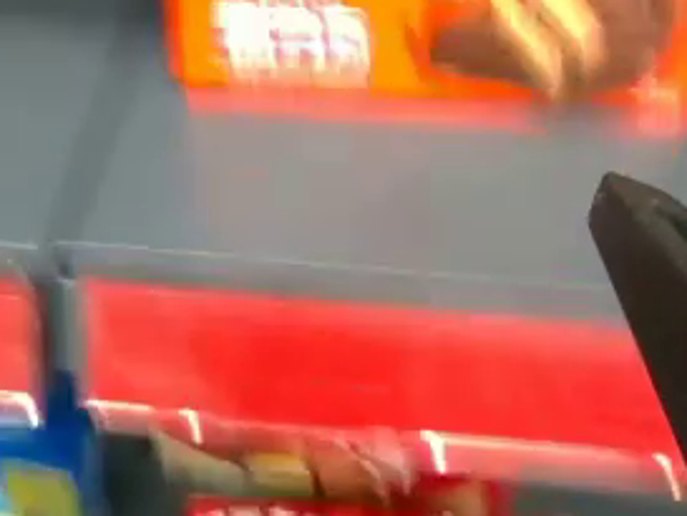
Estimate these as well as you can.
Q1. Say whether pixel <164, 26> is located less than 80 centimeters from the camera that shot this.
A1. Yes

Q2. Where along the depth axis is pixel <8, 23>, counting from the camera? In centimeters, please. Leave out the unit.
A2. 32.0

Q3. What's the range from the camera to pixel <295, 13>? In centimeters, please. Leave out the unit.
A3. 28.8

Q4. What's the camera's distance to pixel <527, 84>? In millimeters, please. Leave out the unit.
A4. 313

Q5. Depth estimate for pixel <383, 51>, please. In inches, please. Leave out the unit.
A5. 11.9

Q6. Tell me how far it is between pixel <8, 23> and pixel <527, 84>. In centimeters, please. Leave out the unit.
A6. 20.5

